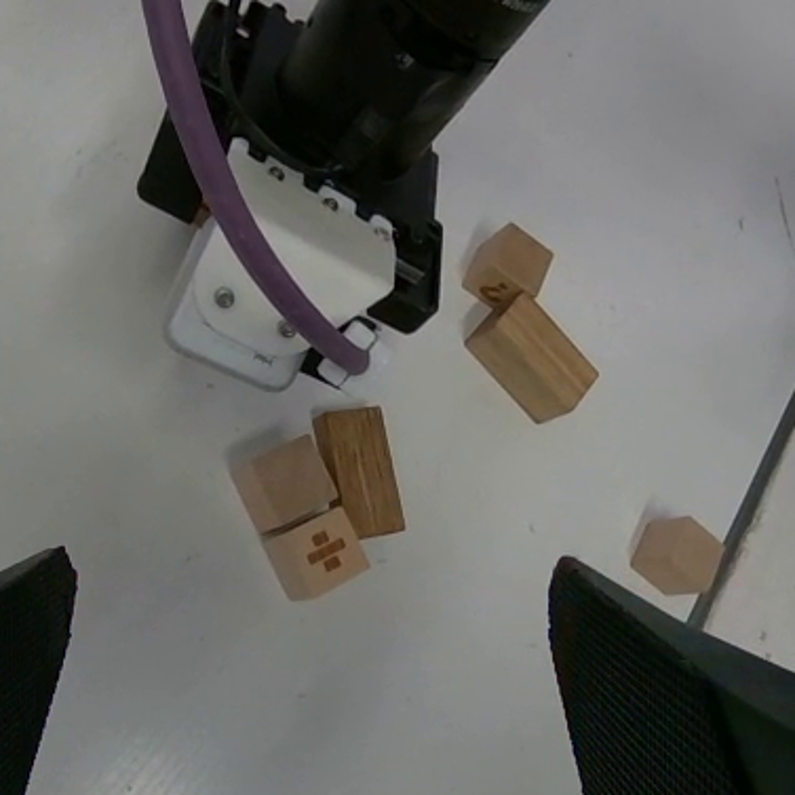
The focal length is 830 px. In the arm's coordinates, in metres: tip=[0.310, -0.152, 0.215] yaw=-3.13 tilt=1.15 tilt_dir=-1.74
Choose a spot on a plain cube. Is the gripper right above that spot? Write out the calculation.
Plain cube: at (283, 483)
Where the gripper would land: (136, 621)
Error right in the picture ≈ 0.054 m
Error up in the picture ≈ 0.057 m
Picture right, in the arm's axes = (cos(yaw), sin(yaw)) = (cos(-3.13), sin(-3.13)) = (-1.000, -0.012)
Picture up, in the arm's axes = (-sin(yaw), cos(yaw)) = (0.012, -1.000)
Move = error right · picture right + error up · picture up = 0.054 · (-1.000, -0.012) + 0.057 · (0.012, -1.000) = (-0.053, -0.058) m
Target = tip + move = (0.310, -0.152) + (-0.053, -0.058) = (0.257, -0.210) m
Distance to move = √((-0.053)² + (-0.058)²) = 0.079 m
Lined up (within 0.02 m)? 0.079 ≥ 0.02, so no
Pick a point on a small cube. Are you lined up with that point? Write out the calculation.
Small cube: at (675, 557)
Where the gripper would land: (136, 621)
Error right in the picture ≈ 0.274 m
Error up in the picture ≈ 0.041 m
Picture right, in the arm's axes = (cos(yaw), sin(yaw)) = (cos(-3.13), sin(-3.13)) = (-1.000, -0.012)
Picture up, in the arm's axes = (-sin(yaw), cos(yaw)) = (0.012, -1.000)
Move = error right · picture right + error up · picture up = 0.274 · (-1.000, -0.012) + 0.041 · (0.012, -1.000) = (-0.274, -0.044) m
Target = tip + move = (0.310, -0.152) + (-0.274, -0.044) = (0.036, -0.196) m
Distance to move = √((-0.274)² + (-0.044)²) = 0.278 m
Lined up (within 0.02 m)? 0.278 ≥ 0.02, so no
